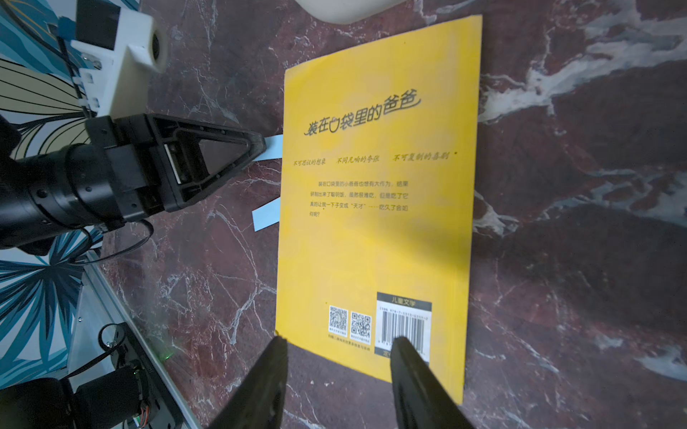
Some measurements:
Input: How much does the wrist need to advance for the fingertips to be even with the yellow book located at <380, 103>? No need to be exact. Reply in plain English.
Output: Along the tool axis, the yellow book located at <380, 103> sits beyond the tool tip by 11 cm.
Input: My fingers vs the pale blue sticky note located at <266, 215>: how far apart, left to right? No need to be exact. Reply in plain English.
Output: The side-to-side move that centers the gripper on the pale blue sticky note located at <266, 215> is 7 cm to the left.
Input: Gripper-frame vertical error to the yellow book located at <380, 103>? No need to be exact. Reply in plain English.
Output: The up/down offset of the yellow book located at <380, 103> from the tool axis, in the gripper's own frame, is 8 cm up.
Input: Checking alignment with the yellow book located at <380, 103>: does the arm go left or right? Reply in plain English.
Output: To line up with the yellow book located at <380, 103>, the gripper must shift right.
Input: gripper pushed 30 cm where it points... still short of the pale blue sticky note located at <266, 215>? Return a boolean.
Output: False
